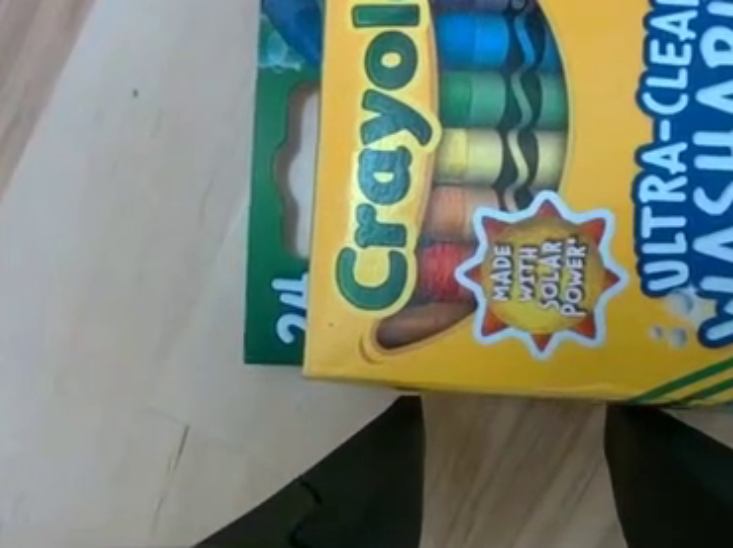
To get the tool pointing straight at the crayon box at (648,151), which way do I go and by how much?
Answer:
0.01 m right, then 0.05 m up
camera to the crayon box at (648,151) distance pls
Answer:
approx. 0.08 m
